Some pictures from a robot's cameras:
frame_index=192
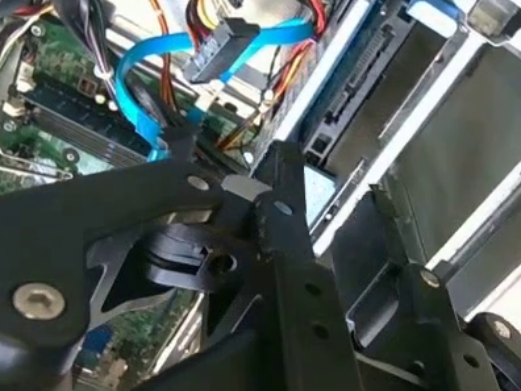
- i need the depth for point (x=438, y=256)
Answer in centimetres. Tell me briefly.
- 20.5 centimeters.
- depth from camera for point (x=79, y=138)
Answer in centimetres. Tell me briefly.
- Depth: 35.7 centimeters.
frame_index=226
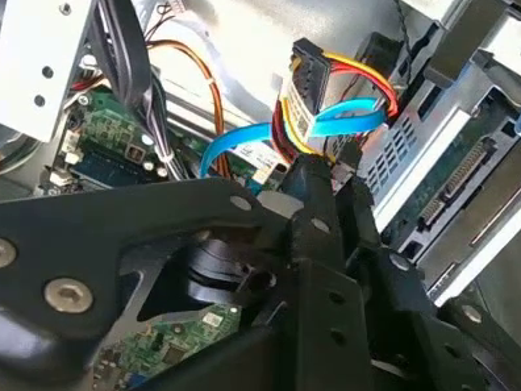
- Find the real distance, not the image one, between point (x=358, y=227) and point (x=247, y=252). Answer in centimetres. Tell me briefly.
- Approximately 3.8 centimeters.
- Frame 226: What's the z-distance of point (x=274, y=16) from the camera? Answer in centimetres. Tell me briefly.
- 30.2 centimeters from the camera.
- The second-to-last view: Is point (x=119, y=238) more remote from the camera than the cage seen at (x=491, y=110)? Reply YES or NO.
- NO
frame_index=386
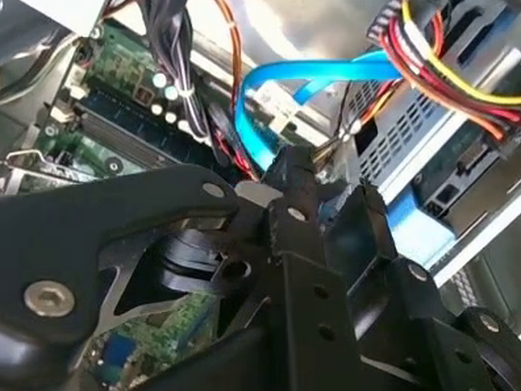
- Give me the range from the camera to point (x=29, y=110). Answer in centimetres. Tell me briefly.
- Around 34.3 centimeters.
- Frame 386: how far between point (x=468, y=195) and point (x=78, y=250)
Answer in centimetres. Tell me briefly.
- 15.0 centimeters
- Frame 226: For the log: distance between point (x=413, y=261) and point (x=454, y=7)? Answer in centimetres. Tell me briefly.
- About 9.4 centimeters.
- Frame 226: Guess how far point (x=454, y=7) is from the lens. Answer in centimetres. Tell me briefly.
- It's about 13.4 centimeters away.
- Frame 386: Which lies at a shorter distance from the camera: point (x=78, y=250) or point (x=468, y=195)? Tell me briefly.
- Point (x=78, y=250).
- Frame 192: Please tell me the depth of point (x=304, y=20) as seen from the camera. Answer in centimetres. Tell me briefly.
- It's roughly 24.5 centimeters from the lens.
